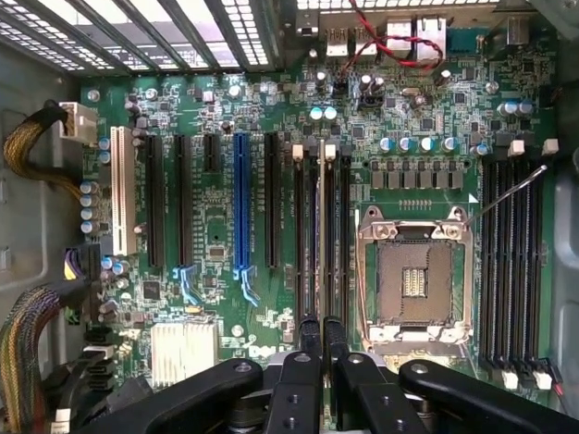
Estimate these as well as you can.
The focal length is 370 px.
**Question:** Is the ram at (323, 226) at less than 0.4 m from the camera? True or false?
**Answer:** true

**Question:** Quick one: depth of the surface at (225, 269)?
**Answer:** around 0.253 m

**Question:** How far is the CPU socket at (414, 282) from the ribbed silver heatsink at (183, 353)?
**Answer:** around 0.164 m

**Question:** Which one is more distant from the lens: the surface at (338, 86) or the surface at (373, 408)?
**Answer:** the surface at (338, 86)

